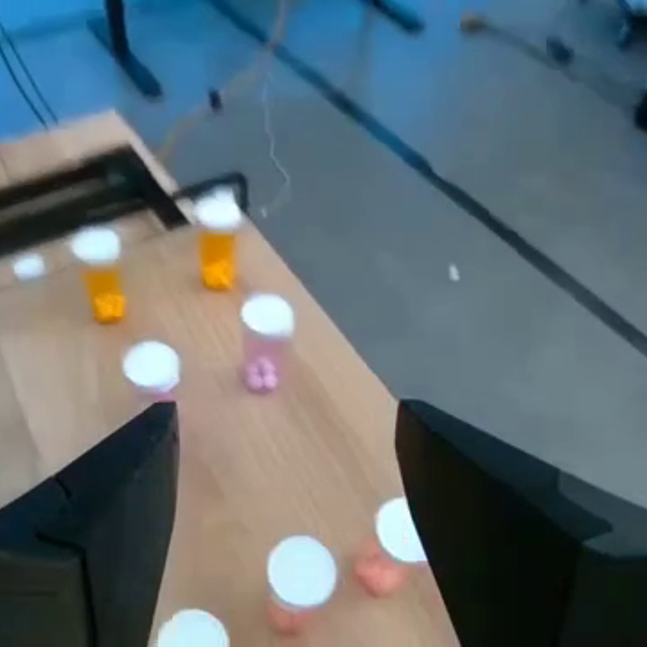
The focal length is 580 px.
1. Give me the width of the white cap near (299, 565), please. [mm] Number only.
26
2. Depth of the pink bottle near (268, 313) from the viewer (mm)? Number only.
301
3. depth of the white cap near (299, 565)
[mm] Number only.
223
